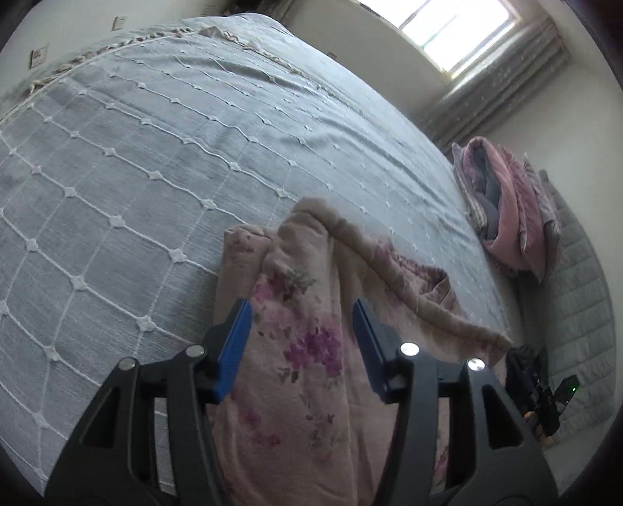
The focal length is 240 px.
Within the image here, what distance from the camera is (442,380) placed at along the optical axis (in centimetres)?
6.2

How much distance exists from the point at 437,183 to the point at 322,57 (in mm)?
707

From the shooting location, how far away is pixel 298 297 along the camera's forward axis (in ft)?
0.47

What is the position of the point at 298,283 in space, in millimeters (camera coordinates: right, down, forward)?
(-3, 24, 148)

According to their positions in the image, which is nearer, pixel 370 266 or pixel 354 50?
pixel 370 266

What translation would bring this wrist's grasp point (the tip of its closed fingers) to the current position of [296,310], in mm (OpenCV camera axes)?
(-4, 4, 9)

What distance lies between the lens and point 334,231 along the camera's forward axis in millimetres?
182

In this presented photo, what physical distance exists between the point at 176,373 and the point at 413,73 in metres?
2.47

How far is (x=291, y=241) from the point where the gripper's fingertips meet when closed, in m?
0.06

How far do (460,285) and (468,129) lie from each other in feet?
6.71

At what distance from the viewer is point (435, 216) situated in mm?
568

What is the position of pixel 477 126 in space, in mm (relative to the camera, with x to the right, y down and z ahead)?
(1672, -1157, 1619)

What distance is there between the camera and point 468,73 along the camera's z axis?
137.7cm

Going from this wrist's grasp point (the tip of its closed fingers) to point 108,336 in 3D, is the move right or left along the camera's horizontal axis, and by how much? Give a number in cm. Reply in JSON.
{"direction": "left", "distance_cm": 14.8}

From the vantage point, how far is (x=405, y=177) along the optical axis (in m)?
0.57

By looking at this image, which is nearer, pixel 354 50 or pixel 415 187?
pixel 415 187

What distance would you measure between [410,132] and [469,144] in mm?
477

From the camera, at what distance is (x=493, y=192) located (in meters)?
0.89

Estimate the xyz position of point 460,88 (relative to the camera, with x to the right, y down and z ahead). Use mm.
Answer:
(1454, -1463, 1469)

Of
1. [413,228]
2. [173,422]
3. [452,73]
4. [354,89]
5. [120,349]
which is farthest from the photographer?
[452,73]

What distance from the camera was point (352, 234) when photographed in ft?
0.60

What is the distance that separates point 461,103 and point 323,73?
184.7 cm

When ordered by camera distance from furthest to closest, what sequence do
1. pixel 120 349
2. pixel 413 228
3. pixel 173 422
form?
pixel 413 228 → pixel 120 349 → pixel 173 422

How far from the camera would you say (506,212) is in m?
0.78

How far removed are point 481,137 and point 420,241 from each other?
109.6cm

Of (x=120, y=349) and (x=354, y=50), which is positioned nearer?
(x=120, y=349)

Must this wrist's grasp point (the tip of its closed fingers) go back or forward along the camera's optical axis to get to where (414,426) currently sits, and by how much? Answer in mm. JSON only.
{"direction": "back", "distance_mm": 87}
